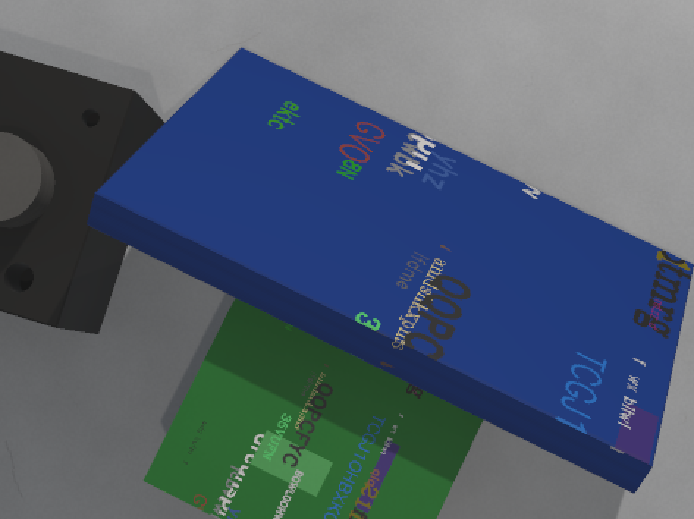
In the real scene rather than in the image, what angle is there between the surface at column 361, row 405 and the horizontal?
0°.
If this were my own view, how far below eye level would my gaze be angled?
84°.
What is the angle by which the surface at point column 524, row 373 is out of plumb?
41°.
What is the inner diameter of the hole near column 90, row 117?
0.5 cm.
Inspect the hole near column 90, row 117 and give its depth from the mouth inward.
0.5 cm.
